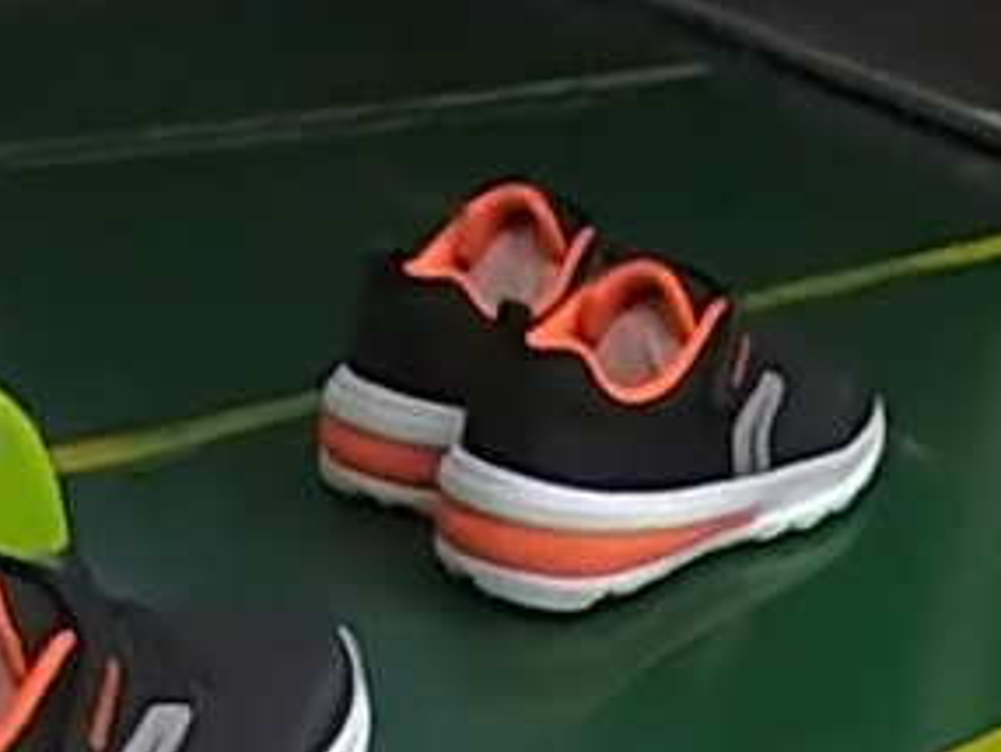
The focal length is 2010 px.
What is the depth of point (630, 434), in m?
0.726
